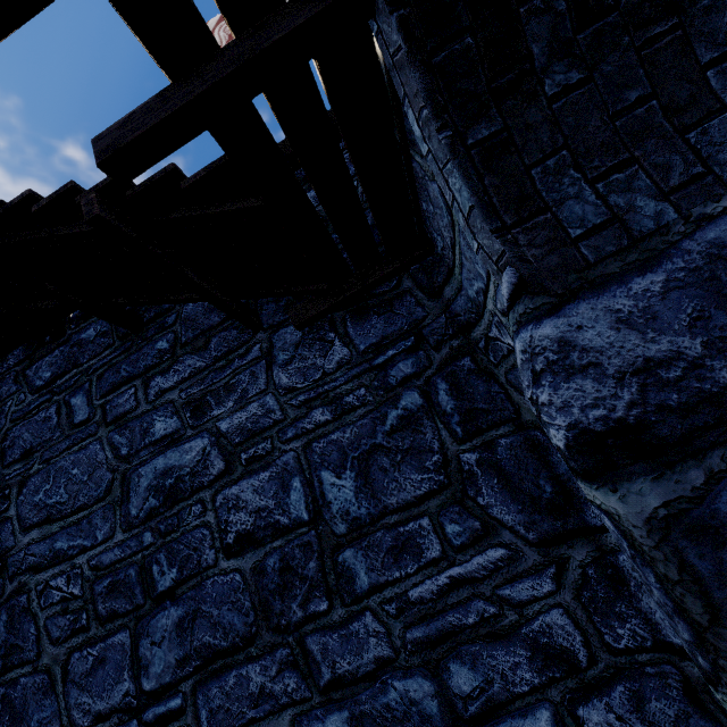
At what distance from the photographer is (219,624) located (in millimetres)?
2910

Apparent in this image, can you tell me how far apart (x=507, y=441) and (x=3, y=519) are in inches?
199

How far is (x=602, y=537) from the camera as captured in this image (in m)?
2.24

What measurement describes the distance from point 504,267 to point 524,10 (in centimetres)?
87

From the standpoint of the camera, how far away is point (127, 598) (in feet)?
10.5

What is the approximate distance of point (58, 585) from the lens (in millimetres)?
3412

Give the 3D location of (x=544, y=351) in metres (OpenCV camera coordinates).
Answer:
(0.65, -0.04, 1.31)

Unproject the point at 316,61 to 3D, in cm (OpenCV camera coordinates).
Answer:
(-20, -130, 157)

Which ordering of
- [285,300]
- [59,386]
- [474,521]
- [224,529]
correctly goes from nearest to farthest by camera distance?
[474,521] < [224,529] < [285,300] < [59,386]

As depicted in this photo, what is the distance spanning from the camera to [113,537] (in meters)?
3.39

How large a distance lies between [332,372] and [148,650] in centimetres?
276

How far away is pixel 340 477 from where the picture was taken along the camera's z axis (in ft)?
9.75

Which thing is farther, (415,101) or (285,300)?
(285,300)

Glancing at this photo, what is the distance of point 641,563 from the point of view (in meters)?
1.17

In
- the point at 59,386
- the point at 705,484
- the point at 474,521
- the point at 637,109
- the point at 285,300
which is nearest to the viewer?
the point at 705,484

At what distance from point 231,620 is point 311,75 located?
12.0 feet

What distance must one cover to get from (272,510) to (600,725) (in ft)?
8.26

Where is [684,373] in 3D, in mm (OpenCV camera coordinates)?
(1004, 30, 1137)

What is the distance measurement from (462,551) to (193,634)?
228 centimetres

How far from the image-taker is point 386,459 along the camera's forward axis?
2.91 metres

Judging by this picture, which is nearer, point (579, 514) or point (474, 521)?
point (579, 514)

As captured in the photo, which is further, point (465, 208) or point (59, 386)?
point (59, 386)

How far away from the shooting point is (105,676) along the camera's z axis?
3.05m
